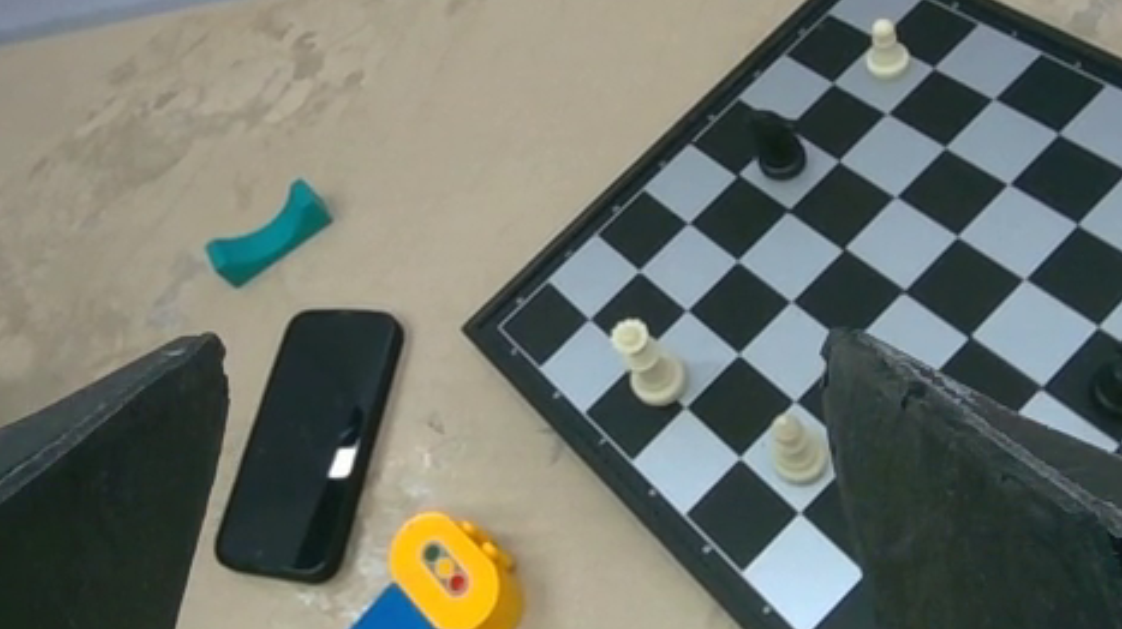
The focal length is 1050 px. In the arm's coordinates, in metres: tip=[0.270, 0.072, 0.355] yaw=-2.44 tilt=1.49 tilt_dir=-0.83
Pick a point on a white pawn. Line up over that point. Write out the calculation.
White pawn: pixel (652, 368)
Spot straight below the gripper: below the picture
Gap right in the picture ~ -0.050 m
Gap up in the picture ~ 0.173 m
Picture right, in the arm's axes = (cos(yaw), sin(yaw)) = (cos(-2.44), sin(-2.44)) = (-0.764, -0.645)
Picture up, in the arm's axes = (-sin(yaw), cos(yaw)) = (0.645, -0.764)
Move = gap right * picture right + gap up * picture up = -0.050 * (-0.764, -0.645) + 0.173 * (0.645, -0.764) = (0.150, -0.100) m
New position = tip + move = (0.270, 0.072) + (0.150, -0.100) = (0.420, -0.028) m
Length of the move = sqrt(0.150**2 + (-0.100)**2) = 0.180 m
Lined up before moving (within 0.02 m)? 0.180 >= 0.02, so no
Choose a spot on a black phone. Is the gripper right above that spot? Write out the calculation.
Black phone: pixel (284, 536)
Spot straight below the gripper: below the picture
Gap right in the picture ~ -0.259 m
Gap up in the picture ~ 0.136 m
Picture right, in the arm's axes = (cos(yaw), sin(yaw)) = (cos(-2.44), sin(-2.44)) = (-0.764, -0.645)
Picture up, in the arm's axes = (-sin(yaw), cos(yaw)) = (0.645, -0.764)
Move = gap right * picture right + gap up * picture up = -0.259 * (-0.764, -0.645) + 0.136 * (0.645, -0.764) = (0.286, 0.063) m
New position = tip + move = (0.270, 0.072) + (0.286, 0.063) = (0.556, 0.135) m
Length of the move = sqrt(0.286**2 + 0.063**2) = 0.293 m
Lined up (within 0.02 m)? 0.293 >= 0.02, so no
